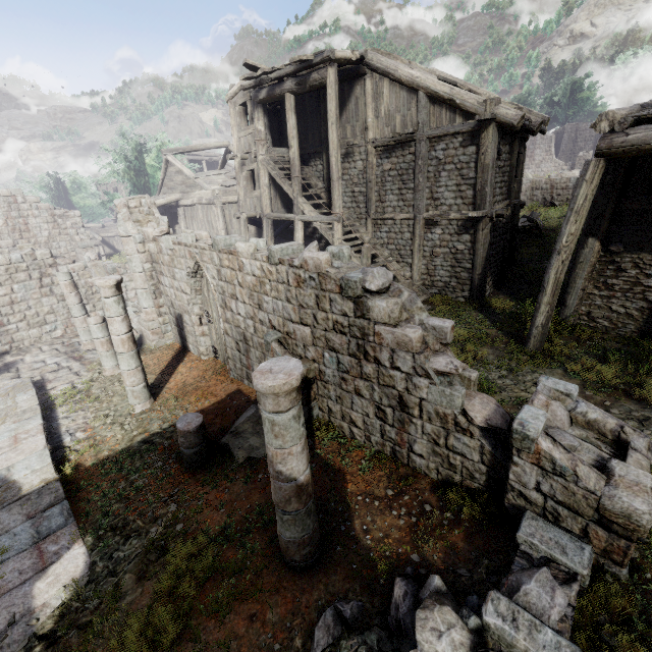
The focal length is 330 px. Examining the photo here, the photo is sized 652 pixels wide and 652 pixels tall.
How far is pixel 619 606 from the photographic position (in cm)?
351

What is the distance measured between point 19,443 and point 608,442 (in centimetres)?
1205

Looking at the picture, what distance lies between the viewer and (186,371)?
11.2 meters

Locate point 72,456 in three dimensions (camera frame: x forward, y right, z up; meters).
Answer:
(7.99, -6.20, -3.21)

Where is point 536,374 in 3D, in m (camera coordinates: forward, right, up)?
(8.24, 5.32, -1.22)

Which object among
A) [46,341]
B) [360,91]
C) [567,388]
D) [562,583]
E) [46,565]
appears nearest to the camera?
[562,583]

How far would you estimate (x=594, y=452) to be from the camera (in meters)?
4.29

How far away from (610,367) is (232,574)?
9.02 meters

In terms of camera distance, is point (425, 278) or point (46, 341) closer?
point (425, 278)

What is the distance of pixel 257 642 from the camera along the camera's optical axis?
3.94 meters

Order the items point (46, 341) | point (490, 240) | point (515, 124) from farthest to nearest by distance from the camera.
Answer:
point (46, 341), point (490, 240), point (515, 124)

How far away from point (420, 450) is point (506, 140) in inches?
474

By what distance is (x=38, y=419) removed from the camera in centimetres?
895

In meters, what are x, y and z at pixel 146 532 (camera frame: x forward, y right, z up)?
(5.83, -3.22, -3.69)

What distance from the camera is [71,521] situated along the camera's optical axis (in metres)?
6.15

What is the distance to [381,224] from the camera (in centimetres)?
1456

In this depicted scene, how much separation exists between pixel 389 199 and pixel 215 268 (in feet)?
27.7

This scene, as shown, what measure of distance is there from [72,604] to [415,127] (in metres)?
15.6

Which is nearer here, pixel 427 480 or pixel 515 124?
pixel 427 480

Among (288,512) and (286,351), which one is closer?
(288,512)

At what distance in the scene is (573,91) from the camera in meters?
62.0

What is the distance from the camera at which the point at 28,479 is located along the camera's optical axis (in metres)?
7.01

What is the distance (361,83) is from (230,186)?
11.3 metres
